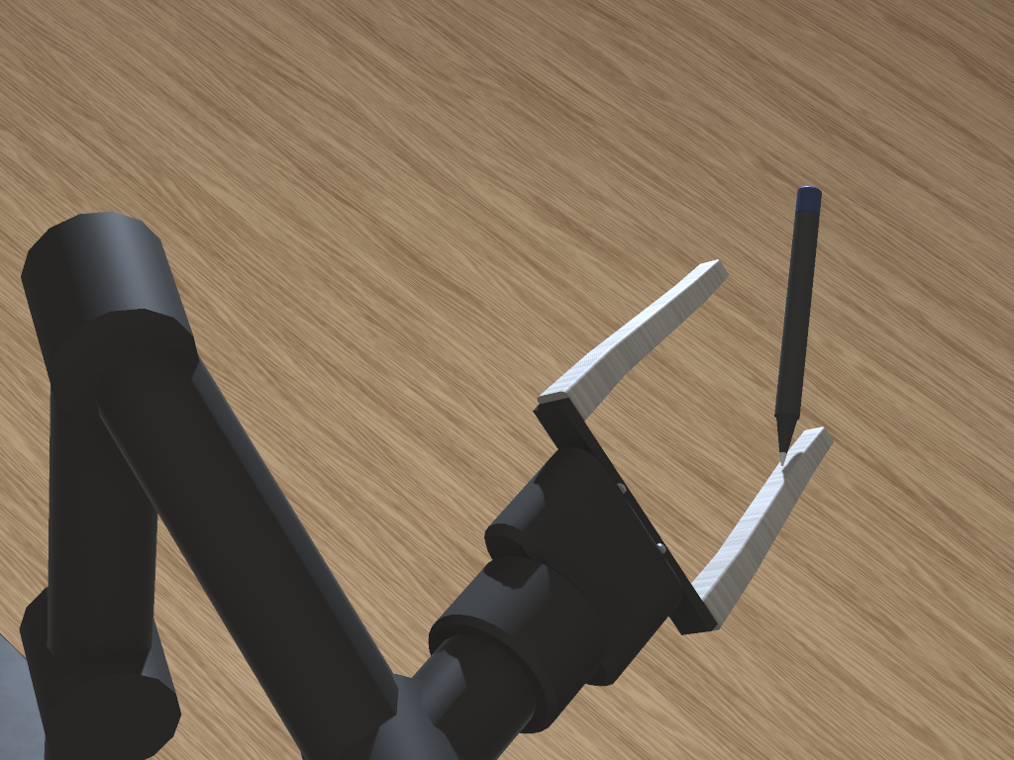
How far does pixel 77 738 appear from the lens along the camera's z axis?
1423mm

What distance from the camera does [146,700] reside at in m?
1.420

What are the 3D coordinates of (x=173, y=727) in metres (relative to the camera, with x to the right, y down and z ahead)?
(-0.155, 0.162, 1.437)

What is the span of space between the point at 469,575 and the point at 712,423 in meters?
0.387

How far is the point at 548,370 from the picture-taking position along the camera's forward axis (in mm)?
3394

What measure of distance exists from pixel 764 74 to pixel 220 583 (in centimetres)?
274.0

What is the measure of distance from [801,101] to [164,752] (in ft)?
4.650

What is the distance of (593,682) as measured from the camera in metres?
1.341

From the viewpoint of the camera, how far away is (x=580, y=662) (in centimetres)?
129.7

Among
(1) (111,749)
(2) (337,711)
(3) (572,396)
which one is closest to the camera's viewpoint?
(2) (337,711)

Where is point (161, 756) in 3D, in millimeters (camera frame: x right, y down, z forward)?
(-321, 351, 2866)

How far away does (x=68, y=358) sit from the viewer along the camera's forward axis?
1.280 meters

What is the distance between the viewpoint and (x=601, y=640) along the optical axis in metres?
1.308

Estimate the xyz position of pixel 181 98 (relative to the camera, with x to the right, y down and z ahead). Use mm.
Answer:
(-394, -341, 3726)

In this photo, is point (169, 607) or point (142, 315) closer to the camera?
point (142, 315)

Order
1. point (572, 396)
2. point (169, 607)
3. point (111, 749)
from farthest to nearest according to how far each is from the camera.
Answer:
point (169, 607), point (111, 749), point (572, 396)

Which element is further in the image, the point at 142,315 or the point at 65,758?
the point at 65,758

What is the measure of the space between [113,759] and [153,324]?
0.257 metres

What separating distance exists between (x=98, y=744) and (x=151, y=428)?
0.704ft

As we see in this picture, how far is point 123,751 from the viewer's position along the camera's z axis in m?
1.437

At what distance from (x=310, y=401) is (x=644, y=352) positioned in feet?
6.372

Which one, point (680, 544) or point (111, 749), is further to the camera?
point (680, 544)

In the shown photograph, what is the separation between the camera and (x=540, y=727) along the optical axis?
1302 millimetres
